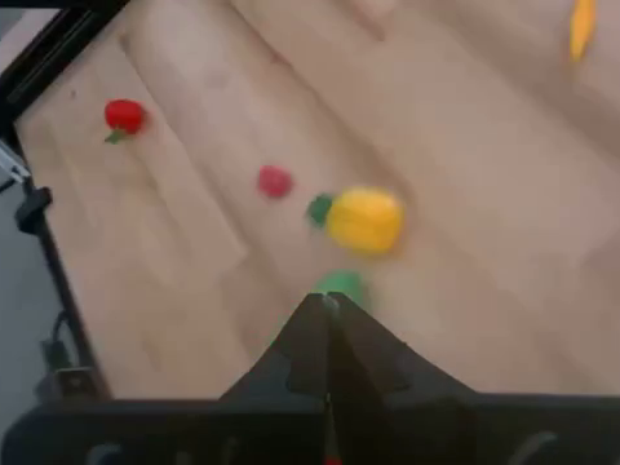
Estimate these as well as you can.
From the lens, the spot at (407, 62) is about 14 inches away.
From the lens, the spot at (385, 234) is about 12 inches away.
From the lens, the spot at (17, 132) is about 22 inches away.
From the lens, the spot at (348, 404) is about 3 inches away.
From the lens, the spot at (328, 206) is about 13 inches away.
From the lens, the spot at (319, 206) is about 13 inches away.
